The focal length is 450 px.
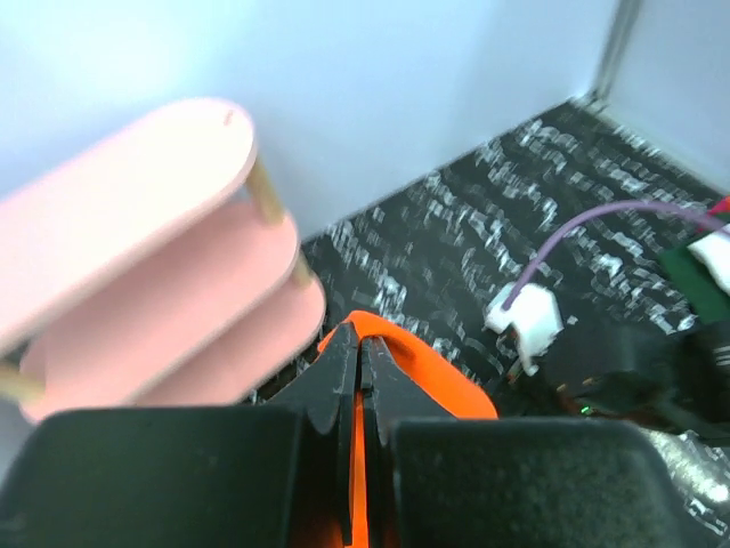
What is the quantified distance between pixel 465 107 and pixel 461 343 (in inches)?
17.18

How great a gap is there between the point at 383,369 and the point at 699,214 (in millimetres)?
873

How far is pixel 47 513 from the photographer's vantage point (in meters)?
0.030

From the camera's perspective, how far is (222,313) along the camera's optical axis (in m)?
0.546

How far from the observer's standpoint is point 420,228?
0.823m

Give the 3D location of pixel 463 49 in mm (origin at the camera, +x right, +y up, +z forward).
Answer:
(158, 373, 721)

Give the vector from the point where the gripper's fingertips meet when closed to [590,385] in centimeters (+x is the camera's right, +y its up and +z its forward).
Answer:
(16.0, -5.6, 16.3)

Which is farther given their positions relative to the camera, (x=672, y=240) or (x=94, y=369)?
(x=672, y=240)

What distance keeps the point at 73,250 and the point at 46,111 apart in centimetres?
18.9

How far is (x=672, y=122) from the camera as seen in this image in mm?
866

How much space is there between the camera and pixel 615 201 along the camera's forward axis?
0.792 meters

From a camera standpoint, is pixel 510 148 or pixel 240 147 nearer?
pixel 240 147

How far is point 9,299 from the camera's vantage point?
15.34 inches

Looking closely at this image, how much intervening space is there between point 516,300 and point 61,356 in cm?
53.9

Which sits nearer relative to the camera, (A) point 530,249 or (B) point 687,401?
(B) point 687,401

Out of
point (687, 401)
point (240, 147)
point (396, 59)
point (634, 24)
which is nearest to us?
point (687, 401)

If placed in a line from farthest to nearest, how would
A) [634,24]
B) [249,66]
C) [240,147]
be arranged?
[634,24]
[249,66]
[240,147]

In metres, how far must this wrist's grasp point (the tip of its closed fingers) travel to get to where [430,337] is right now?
0.566

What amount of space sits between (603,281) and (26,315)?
751mm

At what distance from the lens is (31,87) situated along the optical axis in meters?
0.461

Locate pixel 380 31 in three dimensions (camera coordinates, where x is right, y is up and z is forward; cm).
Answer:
(1.9, 34.8, 62.2)

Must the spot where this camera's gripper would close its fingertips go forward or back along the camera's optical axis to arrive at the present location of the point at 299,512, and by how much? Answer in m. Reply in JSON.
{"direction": "back", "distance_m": 0.105}

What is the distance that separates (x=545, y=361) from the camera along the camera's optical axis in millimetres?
355

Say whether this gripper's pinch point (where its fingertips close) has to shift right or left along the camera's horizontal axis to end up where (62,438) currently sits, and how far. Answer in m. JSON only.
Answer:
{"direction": "left", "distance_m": 0.021}

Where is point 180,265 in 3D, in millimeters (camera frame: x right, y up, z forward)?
(-251, 17, 598)

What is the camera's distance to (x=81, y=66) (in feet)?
1.545

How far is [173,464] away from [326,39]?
0.651m
